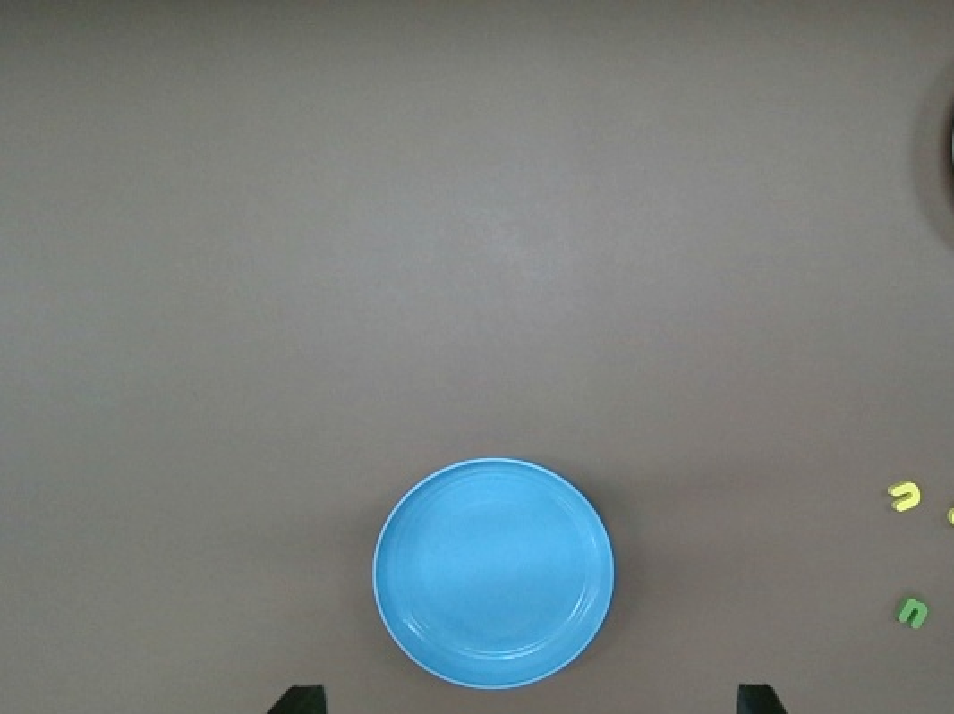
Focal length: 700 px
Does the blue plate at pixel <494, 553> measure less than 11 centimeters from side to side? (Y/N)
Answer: N.
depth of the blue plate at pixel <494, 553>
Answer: 59.0 centimeters.
